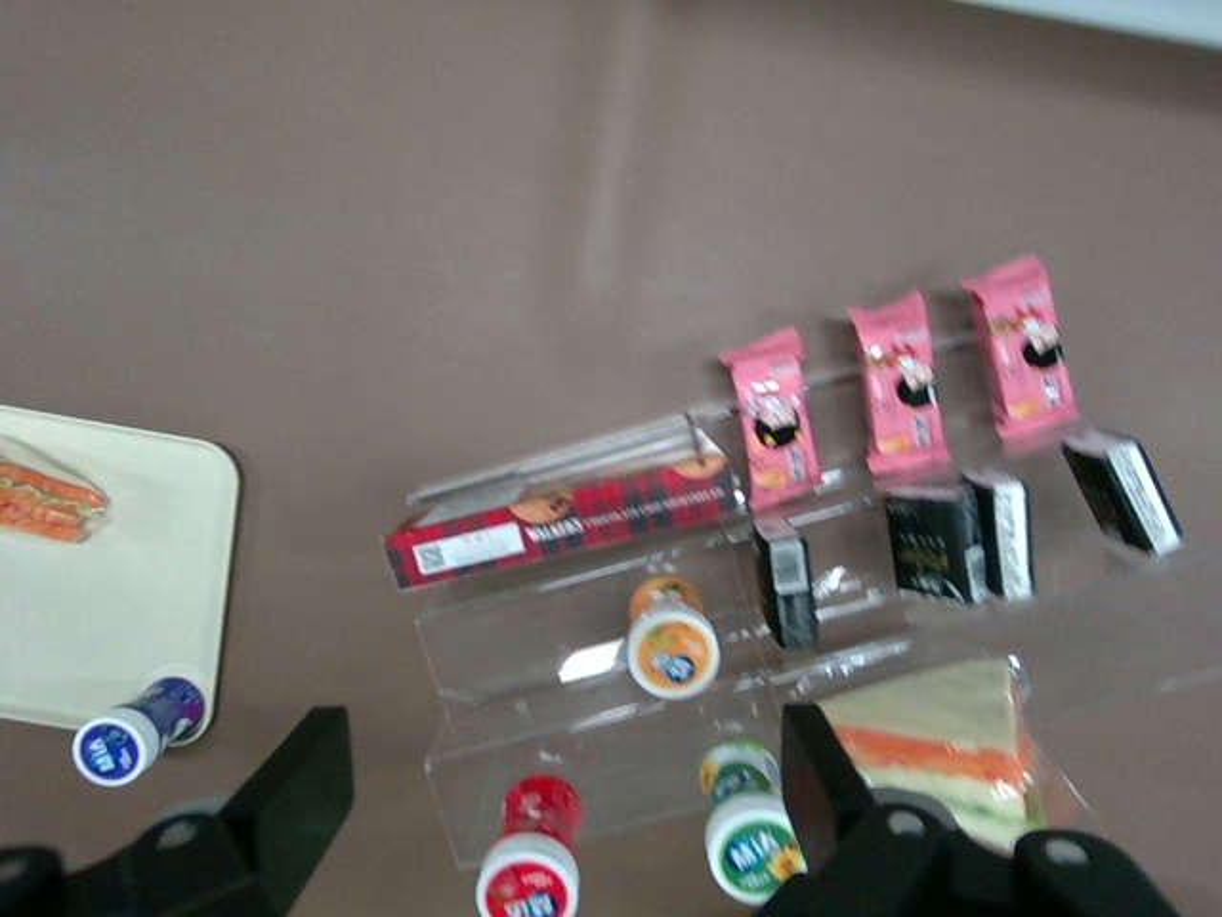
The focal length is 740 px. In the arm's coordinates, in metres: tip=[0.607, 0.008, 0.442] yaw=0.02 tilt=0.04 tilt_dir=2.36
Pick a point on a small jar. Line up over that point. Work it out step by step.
Small jar: at (527, 877)
Where the gripper would land: (623, 490)
Offset right in the image ≈ -0.053 m
Offset up in the image ≈ -0.193 m
Image right, in the arm's axes = (cos(yaw), sin(yaw)) = (cos(0.02), sin(0.02)) = (1.000, 0.020)
Image up, in the arm's axes = (-sin(yaw), cos(yaw)) = (-0.020, 1.000)
Move = offset right × image right + offset up × image up = -0.053 × (1.000, 0.020) + (-0.193) × (-0.020, 1.000) = (-0.049, -0.194) m
Target = tip + move = (0.607, 0.008) + (-0.049, -0.194) = (0.558, -0.186) m
Length of the move = √((-0.049)² + (-0.194)²) = 0.200 m
Lined up before moving (within 0.02 m)? 0.200 ≥ 0.02, so no
